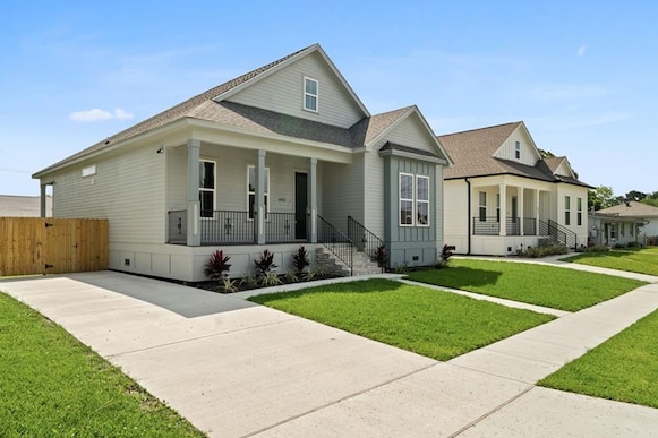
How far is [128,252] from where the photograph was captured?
45.4ft

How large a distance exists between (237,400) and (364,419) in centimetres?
129

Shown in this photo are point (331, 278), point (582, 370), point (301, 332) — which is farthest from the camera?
point (331, 278)

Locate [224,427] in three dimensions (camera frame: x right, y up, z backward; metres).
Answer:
(-0.90, -1.80, -3.59)

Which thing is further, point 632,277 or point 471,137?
point 471,137

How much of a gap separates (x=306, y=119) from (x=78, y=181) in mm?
9994

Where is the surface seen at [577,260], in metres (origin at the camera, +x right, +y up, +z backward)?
(11.96, -2.03, -20.61)

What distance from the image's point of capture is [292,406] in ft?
13.4

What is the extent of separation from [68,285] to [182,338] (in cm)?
671

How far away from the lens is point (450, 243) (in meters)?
24.4

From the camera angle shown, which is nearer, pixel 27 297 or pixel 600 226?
pixel 27 297

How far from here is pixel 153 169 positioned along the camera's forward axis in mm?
12853

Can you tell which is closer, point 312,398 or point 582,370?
point 312,398

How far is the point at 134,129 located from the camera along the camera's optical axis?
17367 mm

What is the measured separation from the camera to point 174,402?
4015 mm

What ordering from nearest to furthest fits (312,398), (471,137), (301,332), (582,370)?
(312,398), (582,370), (301,332), (471,137)

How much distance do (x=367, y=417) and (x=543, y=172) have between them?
28346mm

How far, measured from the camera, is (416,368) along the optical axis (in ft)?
17.6

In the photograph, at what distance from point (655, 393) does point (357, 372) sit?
3.25m

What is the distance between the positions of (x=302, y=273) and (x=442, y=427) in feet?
31.2

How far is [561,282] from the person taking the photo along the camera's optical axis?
43.9 ft

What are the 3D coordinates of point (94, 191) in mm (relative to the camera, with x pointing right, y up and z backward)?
(-9176, 1062, -16194)

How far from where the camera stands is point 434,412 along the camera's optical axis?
4051 millimetres
